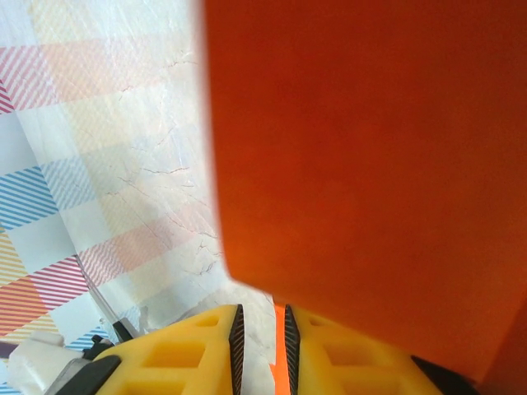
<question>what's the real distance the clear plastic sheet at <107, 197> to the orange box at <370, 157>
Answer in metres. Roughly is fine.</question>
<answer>Somewhere around 0.21 m.</answer>
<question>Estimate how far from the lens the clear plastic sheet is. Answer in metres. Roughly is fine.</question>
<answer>Roughly 0.22 m.</answer>
